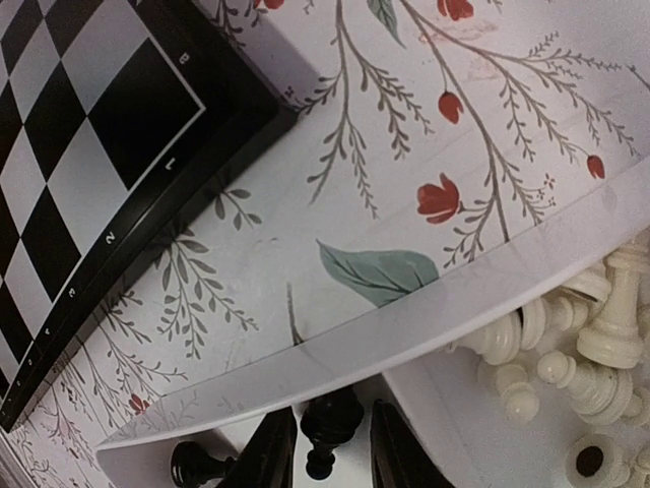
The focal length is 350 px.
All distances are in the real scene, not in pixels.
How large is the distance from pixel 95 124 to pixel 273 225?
6.4cm

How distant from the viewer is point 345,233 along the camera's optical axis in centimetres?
9.0

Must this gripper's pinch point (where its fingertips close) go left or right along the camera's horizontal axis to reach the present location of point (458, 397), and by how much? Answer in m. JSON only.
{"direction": "right", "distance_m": 0.036}

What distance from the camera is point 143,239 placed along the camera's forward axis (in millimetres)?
87

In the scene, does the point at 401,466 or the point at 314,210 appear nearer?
the point at 401,466

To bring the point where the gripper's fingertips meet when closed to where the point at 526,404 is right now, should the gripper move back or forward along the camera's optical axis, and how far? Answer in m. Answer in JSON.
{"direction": "back", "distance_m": 0.019}

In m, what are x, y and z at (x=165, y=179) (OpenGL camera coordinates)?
(-0.041, 0.016, -0.081)

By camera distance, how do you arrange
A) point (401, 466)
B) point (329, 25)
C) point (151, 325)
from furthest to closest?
point (151, 325) > point (329, 25) > point (401, 466)

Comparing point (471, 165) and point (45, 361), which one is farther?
point (45, 361)

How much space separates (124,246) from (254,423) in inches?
2.74

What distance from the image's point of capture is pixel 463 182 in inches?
3.23

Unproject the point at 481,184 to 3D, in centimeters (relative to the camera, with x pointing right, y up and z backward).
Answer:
(3.9, 1.4, -8.1)

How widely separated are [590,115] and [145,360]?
0.545 ft

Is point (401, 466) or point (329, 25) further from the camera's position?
point (329, 25)

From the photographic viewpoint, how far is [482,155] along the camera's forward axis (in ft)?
0.262

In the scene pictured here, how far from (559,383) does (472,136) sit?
6.9cm

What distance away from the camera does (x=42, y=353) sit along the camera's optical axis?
10.9 centimetres

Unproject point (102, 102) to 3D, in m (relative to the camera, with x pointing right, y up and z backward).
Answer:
(-0.067, 0.042, -0.083)

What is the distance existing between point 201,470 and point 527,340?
0.378 ft

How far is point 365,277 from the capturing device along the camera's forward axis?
3.57 inches

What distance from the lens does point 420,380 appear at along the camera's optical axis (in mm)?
89

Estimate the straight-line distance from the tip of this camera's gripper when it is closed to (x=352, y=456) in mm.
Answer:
20

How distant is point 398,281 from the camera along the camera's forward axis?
8.9 cm

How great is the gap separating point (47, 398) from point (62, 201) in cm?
13.5

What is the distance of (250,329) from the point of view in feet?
0.328

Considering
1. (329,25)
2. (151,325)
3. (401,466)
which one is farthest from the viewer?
(151,325)

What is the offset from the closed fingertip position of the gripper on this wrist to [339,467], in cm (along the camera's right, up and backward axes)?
(0.3, -2.3, -0.6)
